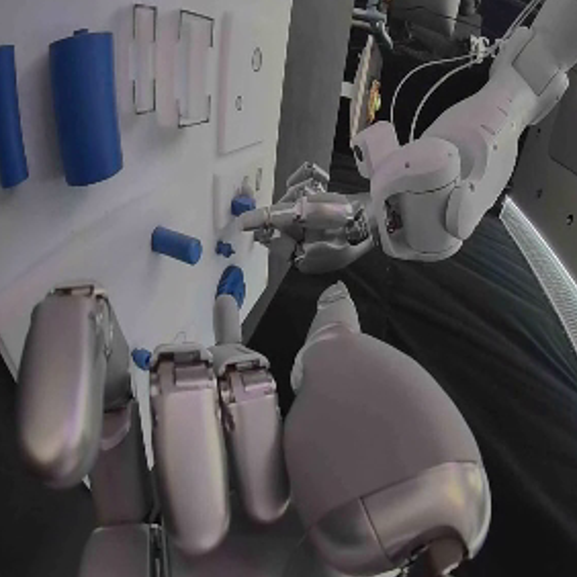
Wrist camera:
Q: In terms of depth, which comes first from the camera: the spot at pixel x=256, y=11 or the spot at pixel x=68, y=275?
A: The spot at pixel x=68, y=275.
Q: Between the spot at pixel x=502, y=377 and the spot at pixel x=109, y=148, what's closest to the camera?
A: The spot at pixel x=109, y=148.
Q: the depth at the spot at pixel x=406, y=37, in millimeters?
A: Approx. 1956 millimeters.
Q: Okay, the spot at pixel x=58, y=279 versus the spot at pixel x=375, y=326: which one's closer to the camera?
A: The spot at pixel x=58, y=279.
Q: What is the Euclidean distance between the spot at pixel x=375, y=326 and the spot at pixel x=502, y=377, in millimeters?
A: Approx. 600 millimeters.
